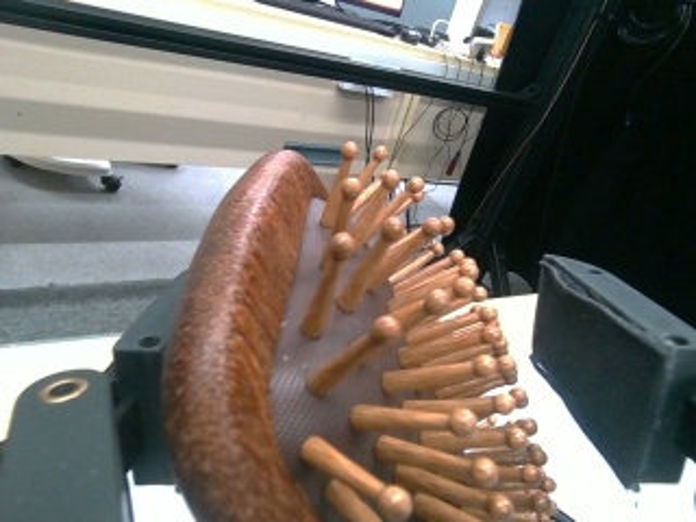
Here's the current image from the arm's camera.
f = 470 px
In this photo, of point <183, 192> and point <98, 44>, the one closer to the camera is point <98, 44>.
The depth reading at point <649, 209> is one hundred twenty-four centimetres.
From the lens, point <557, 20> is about one hundred seventeen centimetres away.
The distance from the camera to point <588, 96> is one hundred twenty-four centimetres.
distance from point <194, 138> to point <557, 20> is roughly ninety-seven centimetres
